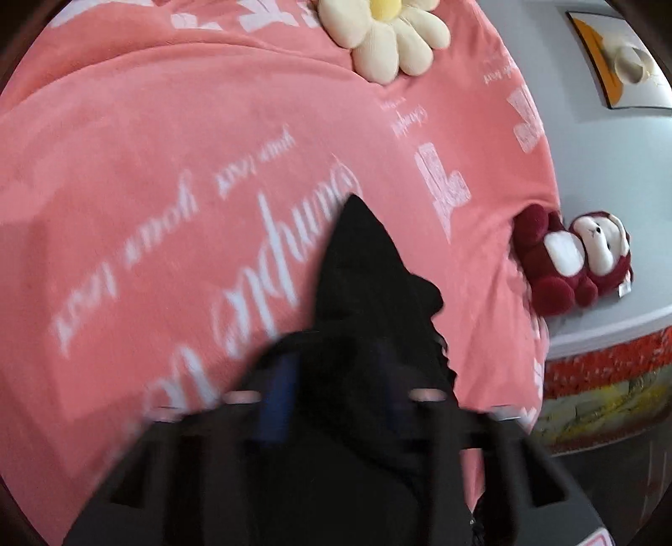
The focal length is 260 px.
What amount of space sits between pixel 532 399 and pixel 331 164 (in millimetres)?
755

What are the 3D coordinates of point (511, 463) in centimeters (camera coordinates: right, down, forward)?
(4.8, 5.0, 4.6)

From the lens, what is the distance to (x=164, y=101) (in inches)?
4.07

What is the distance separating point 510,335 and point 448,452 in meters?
0.699

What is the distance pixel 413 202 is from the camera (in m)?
0.384

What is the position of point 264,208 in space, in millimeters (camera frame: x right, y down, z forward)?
(-43, -43, 143)

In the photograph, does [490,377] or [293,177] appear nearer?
[293,177]

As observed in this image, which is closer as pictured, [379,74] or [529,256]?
[379,74]

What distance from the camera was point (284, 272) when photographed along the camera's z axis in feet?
0.466

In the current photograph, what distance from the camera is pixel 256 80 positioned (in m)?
0.170

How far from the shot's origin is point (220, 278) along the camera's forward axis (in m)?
0.112

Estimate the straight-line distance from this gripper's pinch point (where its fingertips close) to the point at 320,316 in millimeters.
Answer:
25

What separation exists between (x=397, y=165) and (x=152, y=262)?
0.371 m

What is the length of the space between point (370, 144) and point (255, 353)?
295 mm

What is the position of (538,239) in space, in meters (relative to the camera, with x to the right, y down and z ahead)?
(0.729, -0.152, 0.724)

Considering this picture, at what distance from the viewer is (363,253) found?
0.185 metres

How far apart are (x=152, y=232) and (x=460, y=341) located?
60.2 cm

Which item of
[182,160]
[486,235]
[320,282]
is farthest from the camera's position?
[486,235]

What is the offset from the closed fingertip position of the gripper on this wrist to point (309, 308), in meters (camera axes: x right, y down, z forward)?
(-0.016, -0.019, 0.019)

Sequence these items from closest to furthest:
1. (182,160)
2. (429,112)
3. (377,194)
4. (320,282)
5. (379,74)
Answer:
(182,160)
(320,282)
(377,194)
(379,74)
(429,112)

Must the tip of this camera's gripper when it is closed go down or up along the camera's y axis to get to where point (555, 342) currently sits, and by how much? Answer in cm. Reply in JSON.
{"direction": "down", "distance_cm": 18.9}

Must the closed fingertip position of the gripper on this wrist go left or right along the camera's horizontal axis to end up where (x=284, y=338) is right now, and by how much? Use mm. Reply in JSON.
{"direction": "left", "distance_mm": 26}

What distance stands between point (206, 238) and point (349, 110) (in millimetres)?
289

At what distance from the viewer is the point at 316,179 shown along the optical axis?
0.188 meters

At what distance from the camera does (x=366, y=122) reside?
328 millimetres

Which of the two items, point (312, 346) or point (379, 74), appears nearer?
point (312, 346)

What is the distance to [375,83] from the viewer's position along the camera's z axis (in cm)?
48.4
